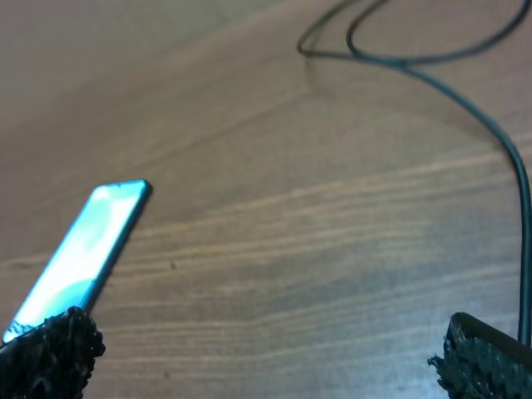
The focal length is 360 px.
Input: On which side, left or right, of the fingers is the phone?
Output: Left
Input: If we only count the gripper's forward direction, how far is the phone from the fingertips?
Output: 16.5 centimetres
